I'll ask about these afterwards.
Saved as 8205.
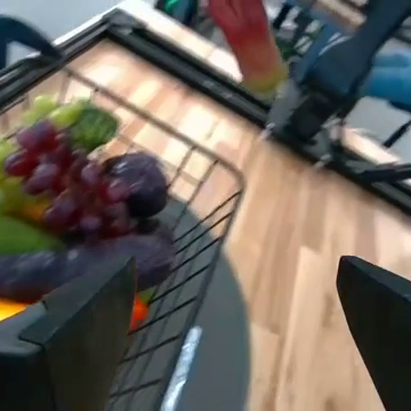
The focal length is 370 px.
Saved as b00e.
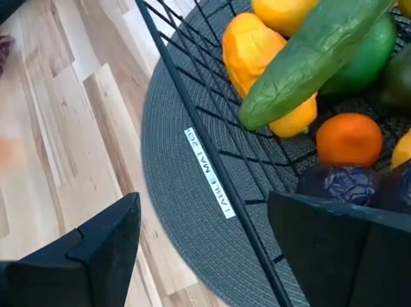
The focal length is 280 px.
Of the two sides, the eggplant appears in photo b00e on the right.
